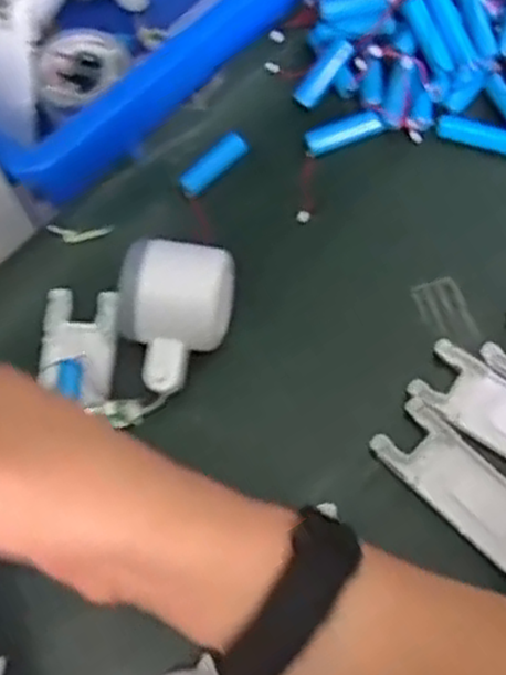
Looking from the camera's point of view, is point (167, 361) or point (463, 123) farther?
point (463, 123)

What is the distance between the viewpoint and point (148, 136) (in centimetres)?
53.7

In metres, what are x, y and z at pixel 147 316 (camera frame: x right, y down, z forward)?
(-0.057, -0.012, 0.462)

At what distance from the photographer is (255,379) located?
0.50 meters

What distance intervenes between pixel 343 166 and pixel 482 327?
137mm

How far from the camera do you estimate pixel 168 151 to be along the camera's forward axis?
0.54 metres

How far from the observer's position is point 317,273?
51.6cm

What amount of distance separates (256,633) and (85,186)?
334 mm

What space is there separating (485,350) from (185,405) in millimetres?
177

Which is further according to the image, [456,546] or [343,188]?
[343,188]

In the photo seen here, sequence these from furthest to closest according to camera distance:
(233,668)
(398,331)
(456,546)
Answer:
1. (398,331)
2. (456,546)
3. (233,668)

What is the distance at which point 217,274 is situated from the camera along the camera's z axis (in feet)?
1.52

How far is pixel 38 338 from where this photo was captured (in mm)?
500

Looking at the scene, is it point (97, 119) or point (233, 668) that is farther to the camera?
point (97, 119)

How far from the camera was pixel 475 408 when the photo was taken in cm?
47.5

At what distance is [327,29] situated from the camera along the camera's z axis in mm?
546

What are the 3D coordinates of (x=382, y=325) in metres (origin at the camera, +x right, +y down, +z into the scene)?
(0.078, -0.007, 0.502)

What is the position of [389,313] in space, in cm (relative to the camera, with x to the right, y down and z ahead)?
(8.2, -1.5, 50.4)

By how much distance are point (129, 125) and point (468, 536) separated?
313mm

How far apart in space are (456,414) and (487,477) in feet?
0.13

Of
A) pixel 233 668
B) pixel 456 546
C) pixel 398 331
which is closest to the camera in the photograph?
pixel 233 668

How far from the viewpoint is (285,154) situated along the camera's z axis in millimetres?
536

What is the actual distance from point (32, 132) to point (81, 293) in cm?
10.4
